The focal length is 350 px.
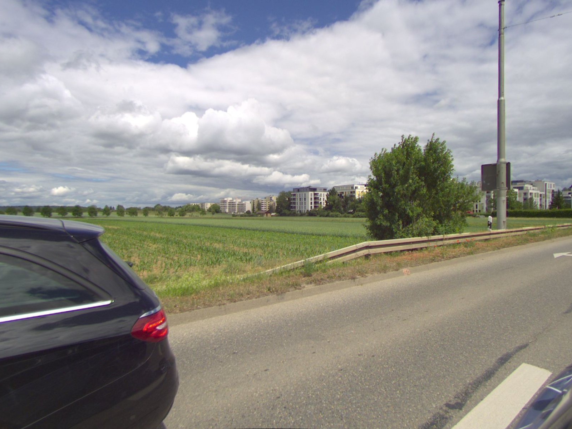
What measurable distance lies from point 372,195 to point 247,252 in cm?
1112

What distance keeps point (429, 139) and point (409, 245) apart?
123 inches

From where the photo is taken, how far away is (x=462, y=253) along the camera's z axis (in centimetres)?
1066

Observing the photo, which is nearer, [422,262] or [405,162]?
[422,262]

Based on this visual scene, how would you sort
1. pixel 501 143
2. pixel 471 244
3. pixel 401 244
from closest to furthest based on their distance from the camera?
pixel 401 244, pixel 471 244, pixel 501 143

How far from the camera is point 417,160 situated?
34.8ft

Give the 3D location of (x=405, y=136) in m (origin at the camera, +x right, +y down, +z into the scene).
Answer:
(3.59, -2.27, 10.79)

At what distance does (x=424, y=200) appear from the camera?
13375mm

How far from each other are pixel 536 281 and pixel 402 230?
12.3 feet

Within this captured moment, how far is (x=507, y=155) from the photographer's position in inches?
646

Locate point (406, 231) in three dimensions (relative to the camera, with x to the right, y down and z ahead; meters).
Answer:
(3.63, 0.48, 10.85)

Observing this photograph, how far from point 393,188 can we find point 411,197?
84cm

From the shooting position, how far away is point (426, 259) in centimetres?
922

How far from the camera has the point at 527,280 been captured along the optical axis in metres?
7.75

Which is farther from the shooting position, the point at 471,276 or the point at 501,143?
the point at 501,143

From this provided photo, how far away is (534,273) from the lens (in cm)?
856

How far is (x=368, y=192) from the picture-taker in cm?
1105

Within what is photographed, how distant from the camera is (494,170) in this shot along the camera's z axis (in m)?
17.2

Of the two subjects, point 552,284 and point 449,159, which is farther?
point 449,159

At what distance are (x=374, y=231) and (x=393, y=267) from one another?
3.29 metres

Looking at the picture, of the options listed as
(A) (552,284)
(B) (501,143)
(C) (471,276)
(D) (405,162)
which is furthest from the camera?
(B) (501,143)

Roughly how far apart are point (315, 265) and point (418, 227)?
16.6ft

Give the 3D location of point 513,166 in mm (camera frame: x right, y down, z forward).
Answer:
(10347, -2091, 16507)
